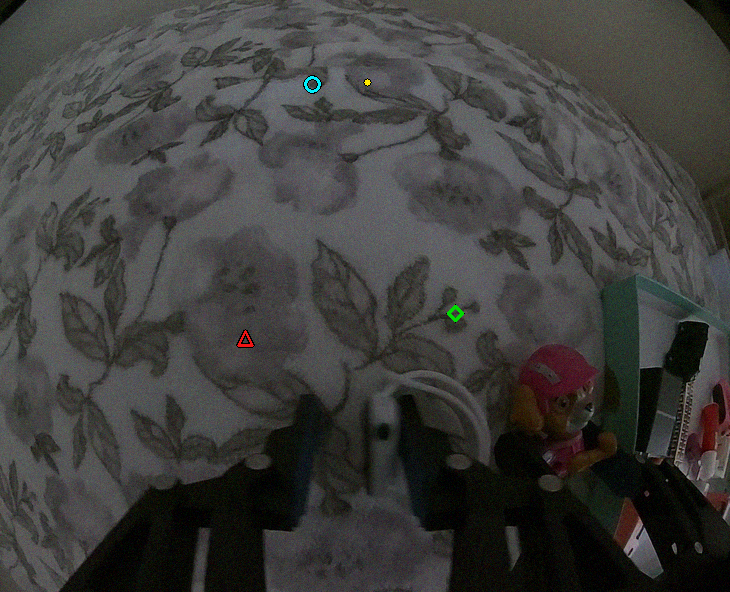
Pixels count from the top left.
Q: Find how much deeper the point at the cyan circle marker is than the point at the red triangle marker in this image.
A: 4.2 cm behind.
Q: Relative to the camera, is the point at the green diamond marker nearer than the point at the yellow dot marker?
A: Yep.
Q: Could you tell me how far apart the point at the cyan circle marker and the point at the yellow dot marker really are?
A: It comes to 3.7 cm.
